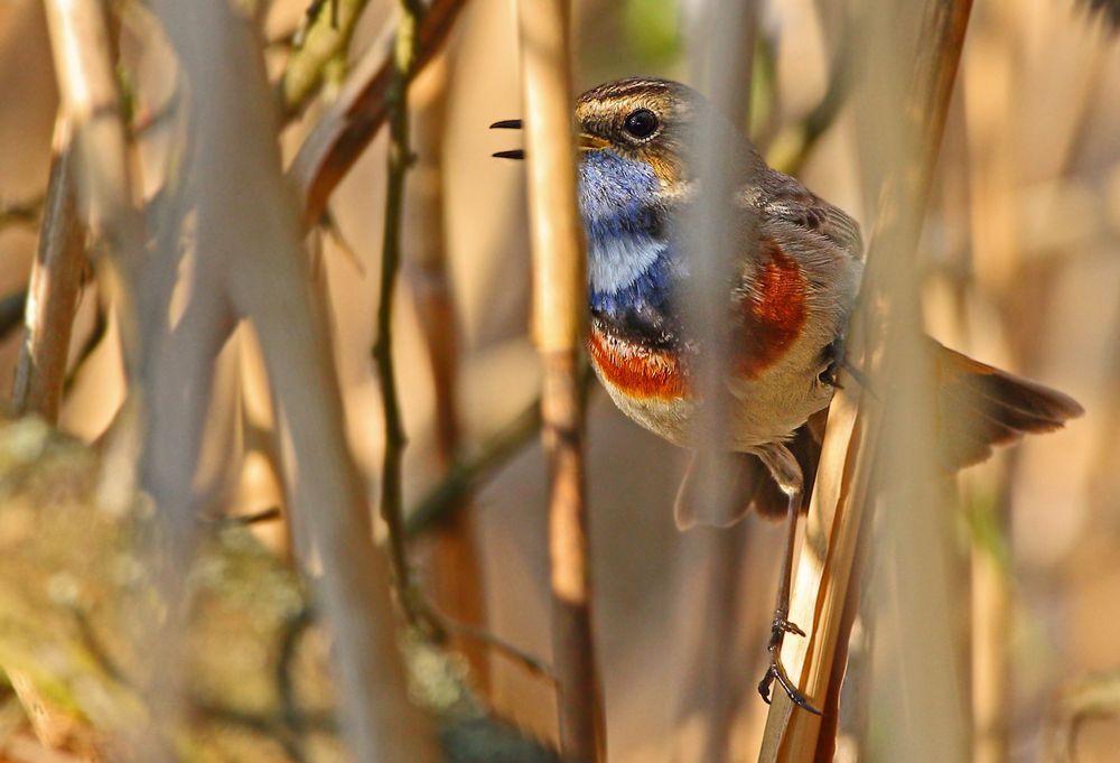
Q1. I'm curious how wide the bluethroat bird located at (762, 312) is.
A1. Approx. 51 mm

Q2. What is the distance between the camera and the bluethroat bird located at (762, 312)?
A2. Approx. 321 mm

